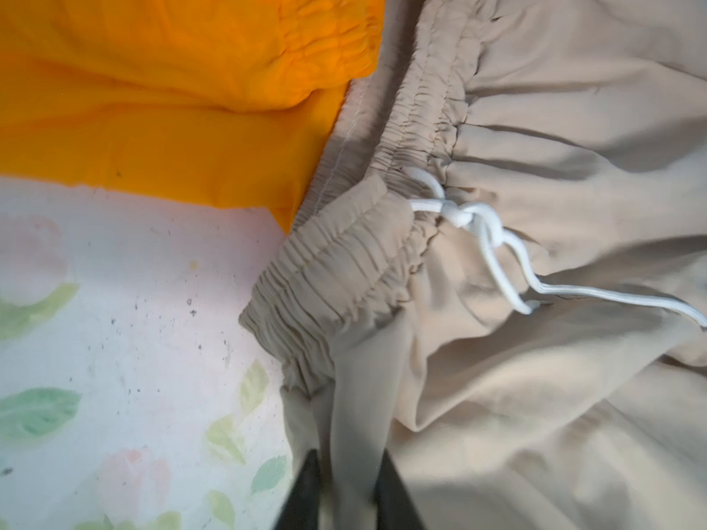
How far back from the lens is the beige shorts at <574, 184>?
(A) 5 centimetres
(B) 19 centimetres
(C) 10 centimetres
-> B
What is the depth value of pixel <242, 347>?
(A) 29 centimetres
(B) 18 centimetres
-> B
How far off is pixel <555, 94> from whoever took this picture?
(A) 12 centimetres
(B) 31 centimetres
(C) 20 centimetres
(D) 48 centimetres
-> C
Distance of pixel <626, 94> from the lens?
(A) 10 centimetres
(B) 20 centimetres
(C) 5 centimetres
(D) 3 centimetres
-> B
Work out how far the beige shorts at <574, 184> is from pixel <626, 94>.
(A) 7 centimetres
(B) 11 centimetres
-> A
